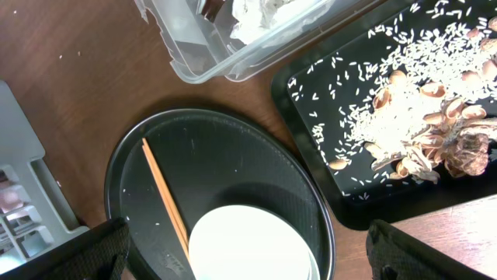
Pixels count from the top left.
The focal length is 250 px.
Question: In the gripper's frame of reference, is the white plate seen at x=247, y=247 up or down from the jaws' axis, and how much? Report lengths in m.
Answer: down by 0.211

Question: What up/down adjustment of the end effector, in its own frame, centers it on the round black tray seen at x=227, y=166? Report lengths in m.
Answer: down by 0.103

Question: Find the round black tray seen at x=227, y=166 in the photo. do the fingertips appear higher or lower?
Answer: lower

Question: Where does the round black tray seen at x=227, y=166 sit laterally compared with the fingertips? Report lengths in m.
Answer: left by 0.027

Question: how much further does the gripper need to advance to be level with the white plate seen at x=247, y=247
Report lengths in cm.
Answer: 18.5

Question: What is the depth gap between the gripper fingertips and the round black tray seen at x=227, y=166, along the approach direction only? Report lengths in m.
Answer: 0.221

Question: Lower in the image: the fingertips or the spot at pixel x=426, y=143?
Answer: the fingertips

